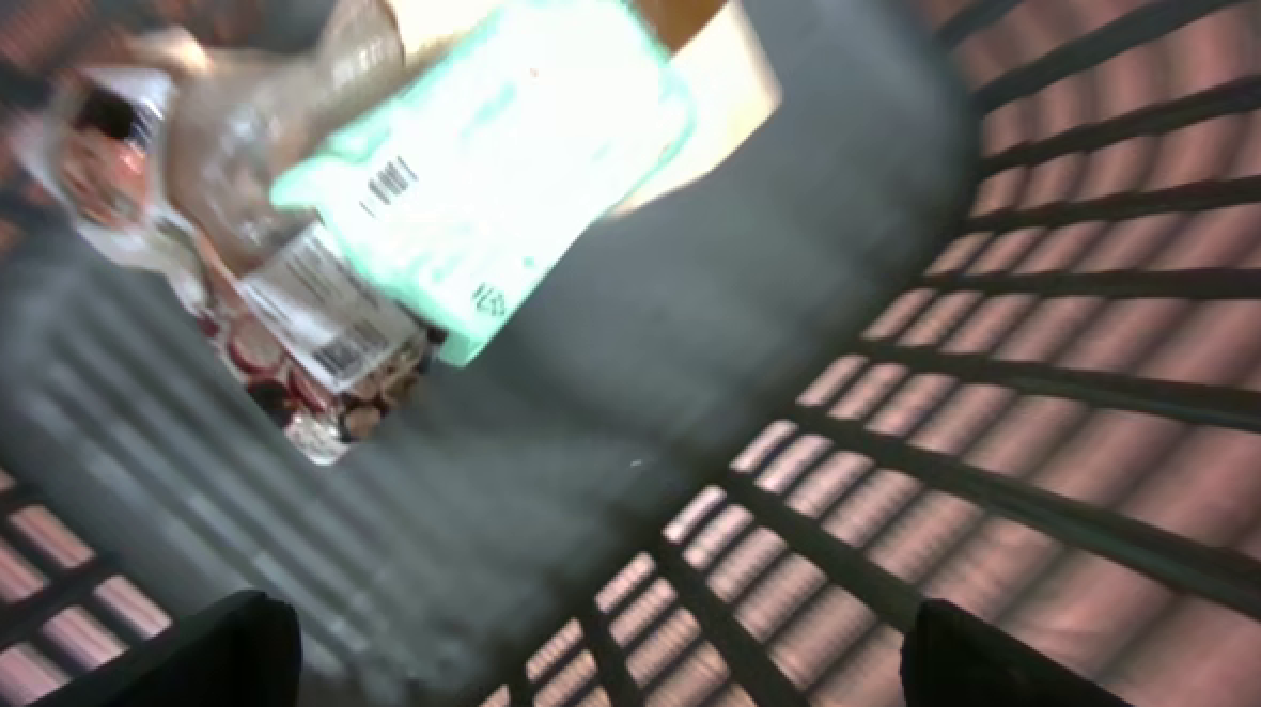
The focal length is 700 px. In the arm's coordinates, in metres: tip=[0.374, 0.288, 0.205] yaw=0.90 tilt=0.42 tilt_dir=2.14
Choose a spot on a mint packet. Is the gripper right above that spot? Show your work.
Mint packet: at (458, 184)
Going straight down, the gripper lands at: (522, 443)
Gap right in the image ≈ -0.023 m
Gap up in the image ≈ 0.088 m
Image right, in the arm's axes = (cos(yaw), sin(yaw)) = (cos(0.90), sin(0.90)) = (0.622, 0.783)
Image up, in the arm's axes = (-sin(yaw), cos(yaw)) = (-0.783, 0.622)
Move = gap right · image right + gap up · image up = -0.023 · (0.622, 0.783) + 0.088 · (-0.783, 0.622) = (-0.083, 0.037) m
Goal = tip + move = (0.374, 0.288) + (-0.083, 0.037) = (0.291, 0.325) m
Length of the move = √((-0.083)² + 0.037²) = 0.091 m
Lined up (within 0.02 m)? 0.091 ≥ 0.02, so no
